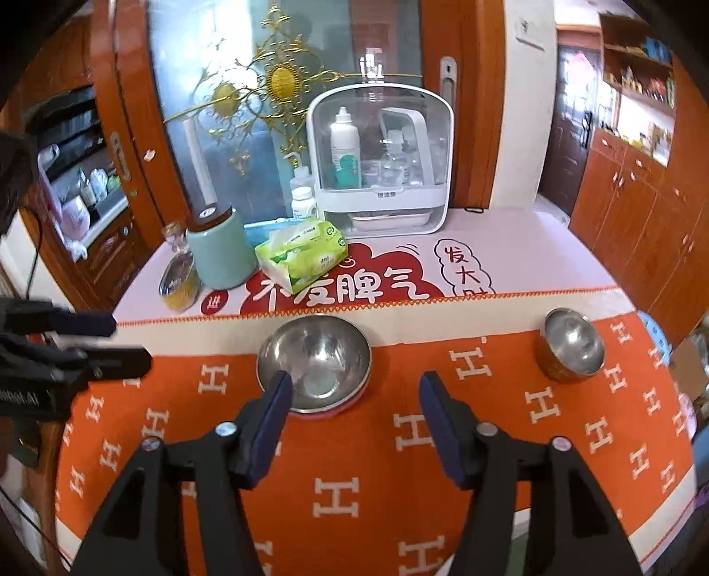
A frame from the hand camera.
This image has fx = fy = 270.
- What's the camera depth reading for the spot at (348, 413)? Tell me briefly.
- The spot at (348, 413) lies at roughly 29.6 cm from the camera.
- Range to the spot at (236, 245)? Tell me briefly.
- The distance from the camera to the spot at (236, 245) is 42.1 cm.
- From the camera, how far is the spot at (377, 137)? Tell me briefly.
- The spot at (377, 137) has a depth from the camera of 42.0 cm.
